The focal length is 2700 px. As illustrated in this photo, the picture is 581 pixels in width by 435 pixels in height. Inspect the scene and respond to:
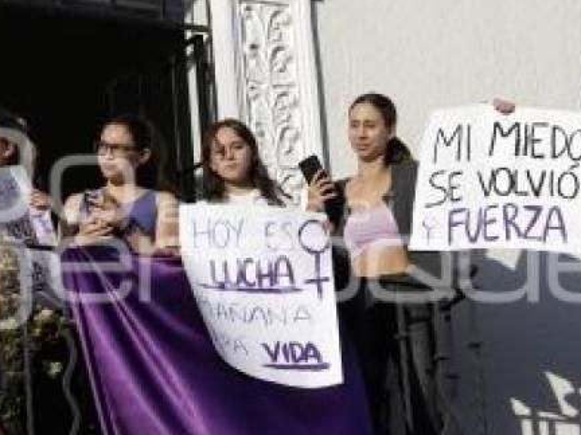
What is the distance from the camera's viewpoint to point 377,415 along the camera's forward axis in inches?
422

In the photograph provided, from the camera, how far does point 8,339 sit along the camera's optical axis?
10.2 meters

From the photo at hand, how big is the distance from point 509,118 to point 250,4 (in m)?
1.49

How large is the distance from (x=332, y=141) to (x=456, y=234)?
118 cm

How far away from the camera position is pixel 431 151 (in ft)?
35.7

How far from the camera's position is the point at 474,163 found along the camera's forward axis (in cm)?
1088

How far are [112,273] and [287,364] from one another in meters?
0.74

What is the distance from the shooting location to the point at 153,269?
10.1 metres

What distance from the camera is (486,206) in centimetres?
1080

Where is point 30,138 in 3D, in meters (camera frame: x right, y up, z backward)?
(-1.05, 0.32, -10.85)

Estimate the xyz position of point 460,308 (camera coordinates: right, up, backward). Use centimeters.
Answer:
(73, -39, -1168)

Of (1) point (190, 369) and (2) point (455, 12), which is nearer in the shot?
(1) point (190, 369)

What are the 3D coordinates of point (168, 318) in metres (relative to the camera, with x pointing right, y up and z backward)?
(-0.45, -0.38, -10.05)

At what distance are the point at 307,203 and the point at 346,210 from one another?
30 centimetres

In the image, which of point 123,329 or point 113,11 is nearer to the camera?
point 123,329

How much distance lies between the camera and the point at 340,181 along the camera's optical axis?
1103cm

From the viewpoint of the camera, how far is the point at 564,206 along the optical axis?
427 inches

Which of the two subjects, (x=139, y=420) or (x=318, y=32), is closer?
(x=139, y=420)

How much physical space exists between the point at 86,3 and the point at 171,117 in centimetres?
67

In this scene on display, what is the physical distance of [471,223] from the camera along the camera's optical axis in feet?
35.4

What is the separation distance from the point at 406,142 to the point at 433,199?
1.08m
